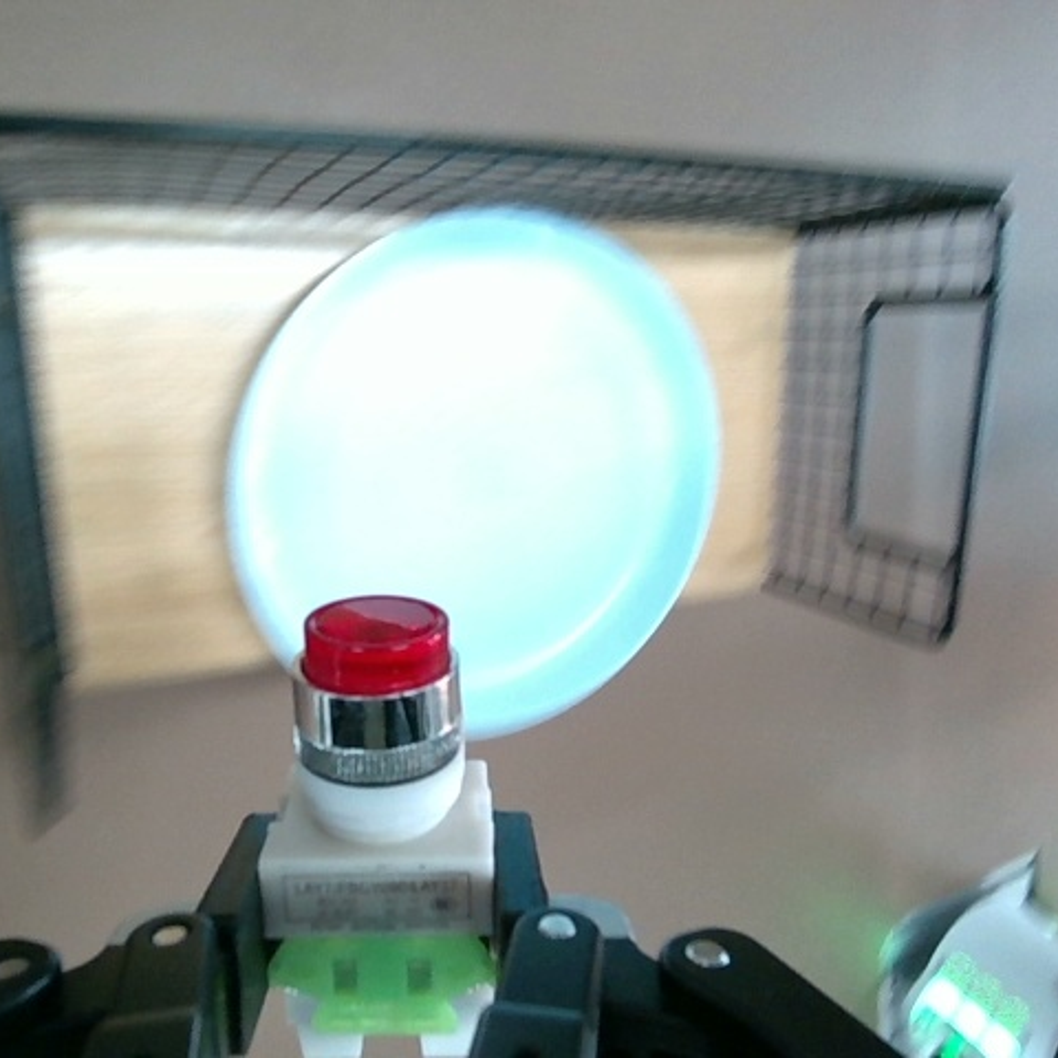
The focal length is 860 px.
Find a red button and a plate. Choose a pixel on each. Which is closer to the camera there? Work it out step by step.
Red button: at (373, 644), depth ≈ 13.3 cm
Plate: at (474, 428), depth ≈ 32.9 cm
Depths: 13.3 < 32.9
Answer: red button
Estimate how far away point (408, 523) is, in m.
0.329
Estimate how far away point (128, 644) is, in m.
0.306
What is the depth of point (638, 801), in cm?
60.5
